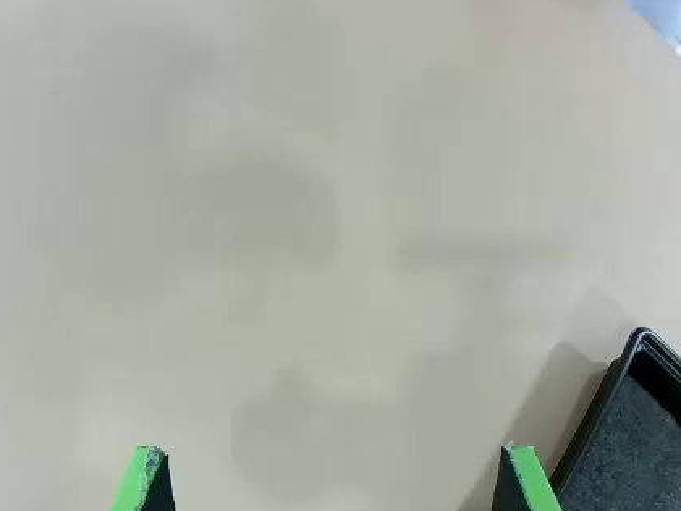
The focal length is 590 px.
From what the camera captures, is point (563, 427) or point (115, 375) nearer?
point (115, 375)

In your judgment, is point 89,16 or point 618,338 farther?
point 618,338

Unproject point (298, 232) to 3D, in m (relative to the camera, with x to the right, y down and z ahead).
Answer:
(-0.019, -0.011, 0.264)

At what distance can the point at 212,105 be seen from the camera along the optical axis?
0.267 metres

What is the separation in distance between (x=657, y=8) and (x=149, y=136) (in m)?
1.879

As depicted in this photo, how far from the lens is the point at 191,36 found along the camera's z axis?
271 mm

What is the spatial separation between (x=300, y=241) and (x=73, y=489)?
0.152 meters

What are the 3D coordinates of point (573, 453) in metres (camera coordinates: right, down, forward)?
(0.112, 0.093, 0.251)

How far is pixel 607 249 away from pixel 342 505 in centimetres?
19.4

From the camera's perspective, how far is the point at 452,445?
26.0cm

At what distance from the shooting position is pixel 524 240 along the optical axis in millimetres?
287

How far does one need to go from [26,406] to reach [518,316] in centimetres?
23.6

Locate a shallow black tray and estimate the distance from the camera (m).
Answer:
[667, 453], 0.271 m

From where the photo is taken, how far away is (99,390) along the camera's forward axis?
0.763ft

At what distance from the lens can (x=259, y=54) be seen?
277 mm

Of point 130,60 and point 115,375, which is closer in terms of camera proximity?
point 115,375

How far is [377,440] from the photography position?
25.3cm

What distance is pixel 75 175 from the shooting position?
247 millimetres
